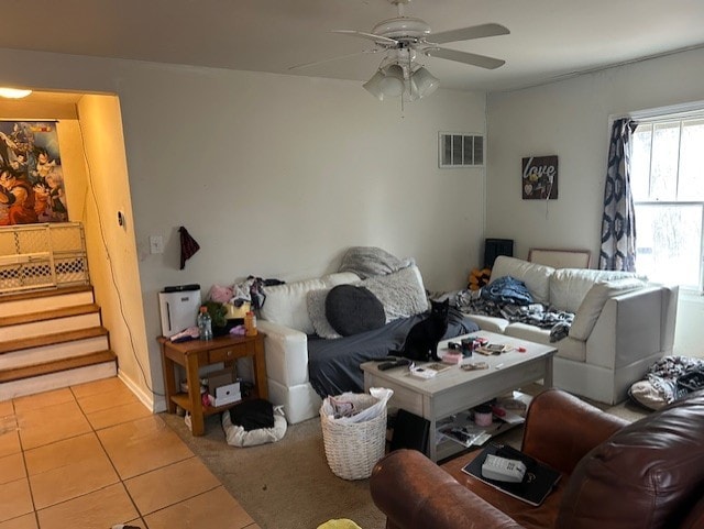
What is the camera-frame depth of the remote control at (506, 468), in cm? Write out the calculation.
Edges: (482, 464), (525, 474)
True size across the line of sight ≈ 16.4 cm
Size in the image = sqrt((525 - 482)^2 + (474 - 464)^2) = 44 px
Focal length ≈ 510 px
Depth = focal length * true size / size in the image = 510 * 16.4 / 44 = 190.1 cm
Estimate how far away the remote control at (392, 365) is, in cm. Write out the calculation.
Edges: (377, 367), (409, 361)
True size across the line of sight ≈ 18.9 cm
Size in the image = sqrt((409 - 377)^2 + (367 - 361)^2) = 33 px
Depth = focal length * true size / size in the image = 510 * 18.9 / 33 = 292.1 cm
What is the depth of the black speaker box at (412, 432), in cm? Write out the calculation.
Edges: (402, 409), (402, 449)
True size across the line of sight ≈ 20.9 cm
Size in the image = 449 - 409 = 40 px
Depth = focal length * true size / size in the image = 510 * 20.9 / 40 = 266.5 cm
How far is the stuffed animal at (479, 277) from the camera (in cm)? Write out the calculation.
Edges: (467, 279), (490, 279)
True size across the line of sight ≈ 22.7 cm
Size in the image = 490 - 467 = 23 px
Depth = focal length * true size / size in the image = 510 * 22.7 / 23 = 503.3 cm
